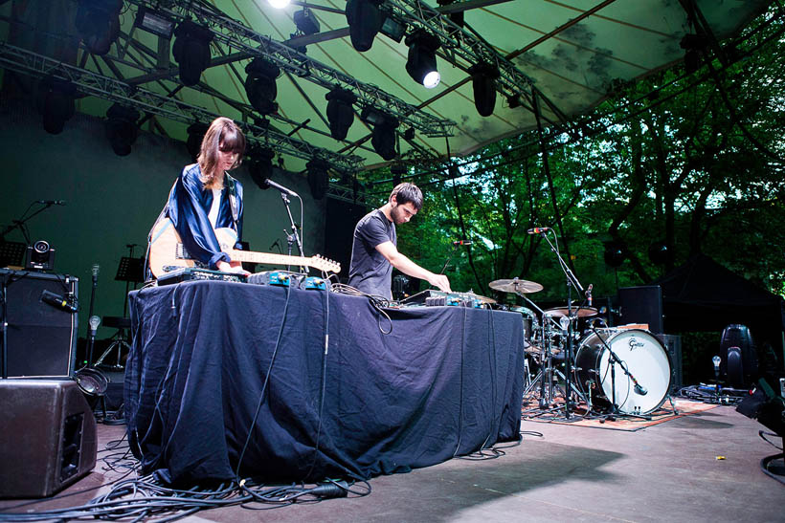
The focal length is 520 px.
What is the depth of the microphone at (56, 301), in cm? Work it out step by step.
Opposite edges: (41, 294), (76, 310)
Physical size parallel to the image plane ≈ 36.6 cm
Size in pixels = √((76 − 41)² + (310 − 294)²) = 38 px
Distance from the camera = focal length × physical size / size in pixels = 520 × 36.6 / 38 = 500.8 cm
